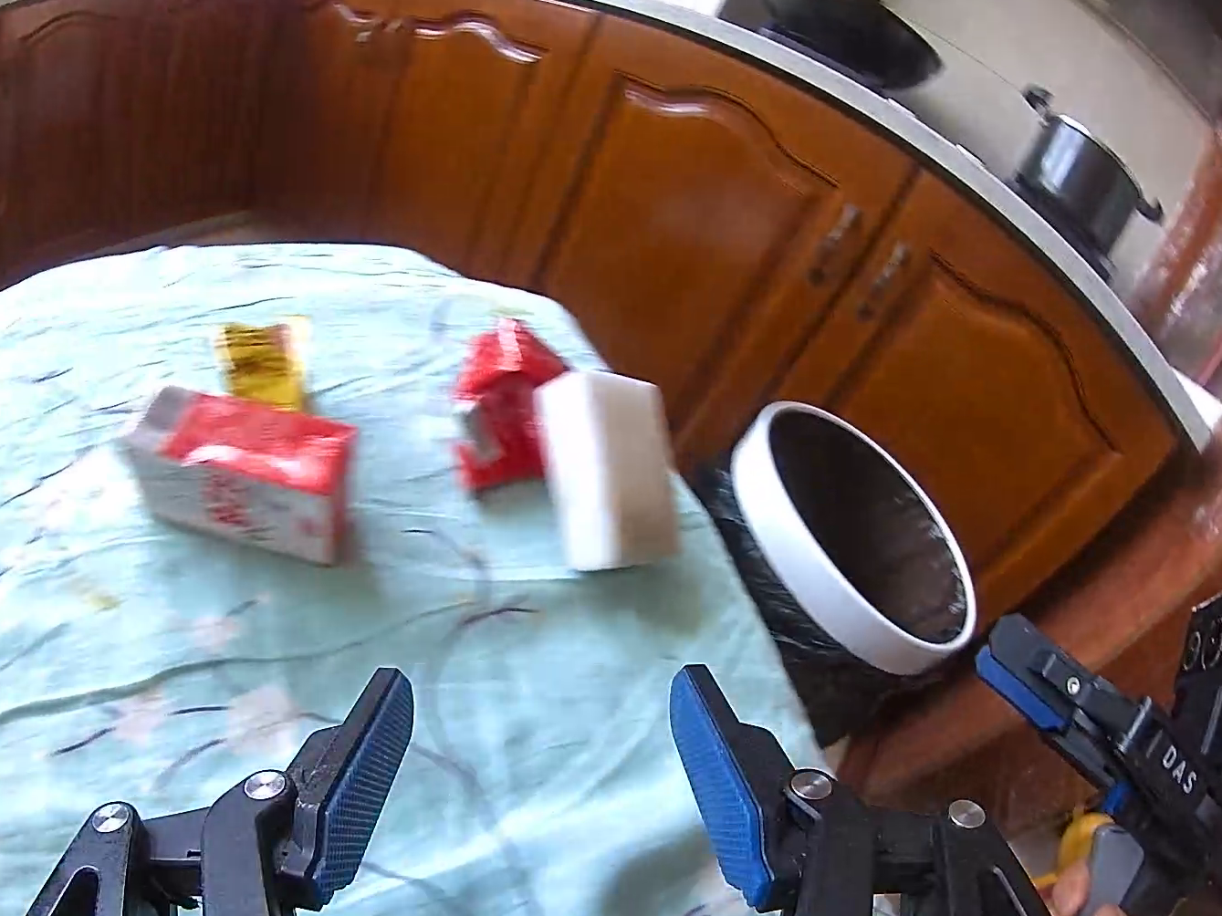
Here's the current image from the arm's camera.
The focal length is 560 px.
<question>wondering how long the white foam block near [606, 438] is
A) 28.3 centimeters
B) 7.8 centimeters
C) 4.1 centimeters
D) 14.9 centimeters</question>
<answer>B</answer>
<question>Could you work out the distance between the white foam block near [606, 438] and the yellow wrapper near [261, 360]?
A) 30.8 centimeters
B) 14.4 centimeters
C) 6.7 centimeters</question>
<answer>B</answer>
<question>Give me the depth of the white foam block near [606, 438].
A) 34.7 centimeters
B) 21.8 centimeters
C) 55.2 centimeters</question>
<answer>B</answer>
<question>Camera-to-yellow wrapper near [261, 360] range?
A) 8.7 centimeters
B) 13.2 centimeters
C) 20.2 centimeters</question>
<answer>C</answer>
